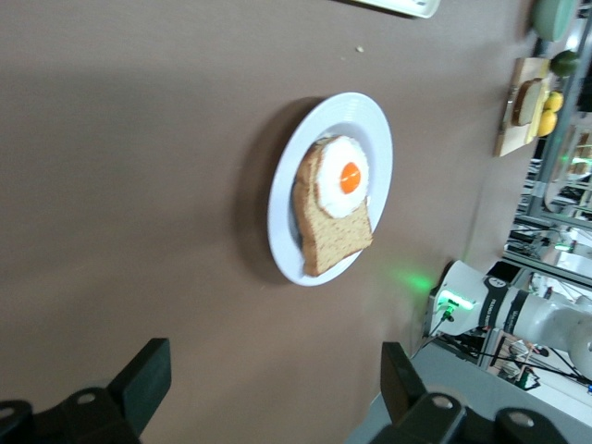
Q1. The plate at (281, 212): how far in front of the fingers, along the direction the hand points?
A1. 19.3 centimeters

Q2. Gripper aimed at the plate at (281, 212), within 3.1 centimeters? Yes or no?
A2. no

